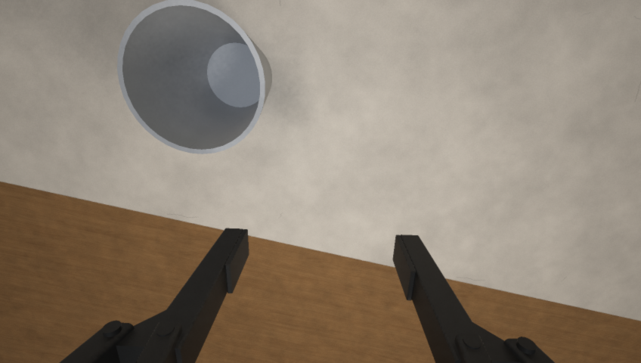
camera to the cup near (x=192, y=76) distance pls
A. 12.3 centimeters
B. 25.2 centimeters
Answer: B. 25.2 centimeters
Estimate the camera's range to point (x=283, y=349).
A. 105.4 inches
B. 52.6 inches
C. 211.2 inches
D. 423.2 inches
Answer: B. 52.6 inches
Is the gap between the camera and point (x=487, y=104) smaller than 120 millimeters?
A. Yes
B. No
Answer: B. No
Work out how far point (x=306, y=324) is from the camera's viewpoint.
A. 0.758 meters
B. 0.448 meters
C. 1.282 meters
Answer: C. 1.282 meters
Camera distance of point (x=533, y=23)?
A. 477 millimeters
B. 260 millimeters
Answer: B. 260 millimeters
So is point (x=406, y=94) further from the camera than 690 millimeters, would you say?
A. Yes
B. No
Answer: B. No
